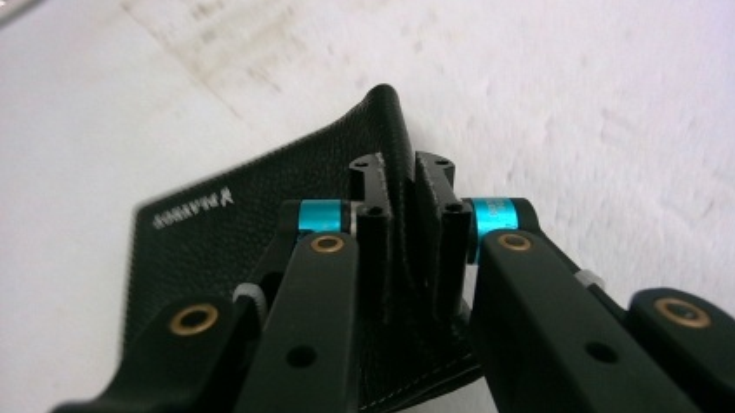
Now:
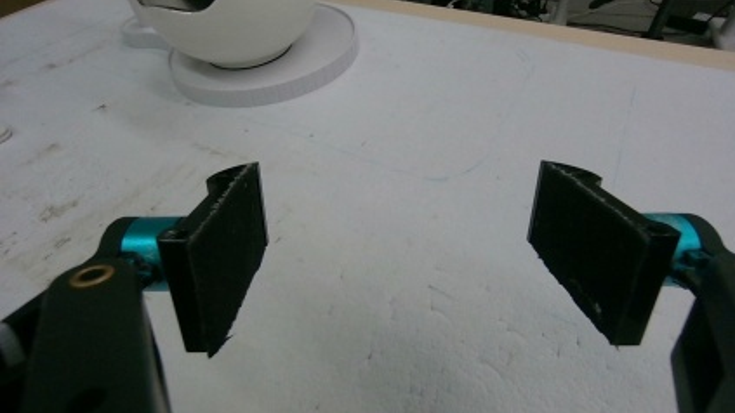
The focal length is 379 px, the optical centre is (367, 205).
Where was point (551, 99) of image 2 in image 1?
out of view
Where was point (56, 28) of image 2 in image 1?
out of view
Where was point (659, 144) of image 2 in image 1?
out of view
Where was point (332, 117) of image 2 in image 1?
out of view
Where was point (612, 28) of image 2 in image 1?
out of view
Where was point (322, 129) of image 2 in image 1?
out of view
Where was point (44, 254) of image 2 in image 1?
[195, 46]
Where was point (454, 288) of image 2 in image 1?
[640, 118]
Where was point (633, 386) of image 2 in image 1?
out of view
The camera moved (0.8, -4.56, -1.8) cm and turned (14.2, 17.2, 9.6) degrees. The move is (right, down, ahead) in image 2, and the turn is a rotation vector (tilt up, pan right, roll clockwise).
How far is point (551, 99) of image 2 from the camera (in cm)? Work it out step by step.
In image 1: out of view, so can't triangulate
Estimated depth ~ 26.7 cm
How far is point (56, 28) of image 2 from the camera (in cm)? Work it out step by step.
In image 1: out of view, so can't triangulate
Estimated depth ~ 42.7 cm
